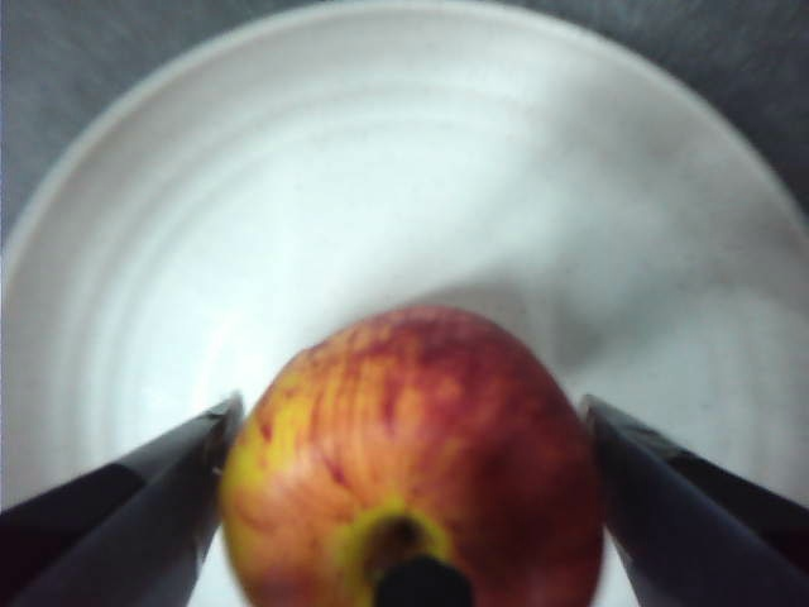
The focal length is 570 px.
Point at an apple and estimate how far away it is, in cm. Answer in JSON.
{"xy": [417, 457], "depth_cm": 8.0}
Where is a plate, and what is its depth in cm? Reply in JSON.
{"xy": [190, 191], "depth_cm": 13.6}
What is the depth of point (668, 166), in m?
0.13
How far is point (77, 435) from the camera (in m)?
0.14
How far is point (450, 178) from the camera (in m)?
0.14
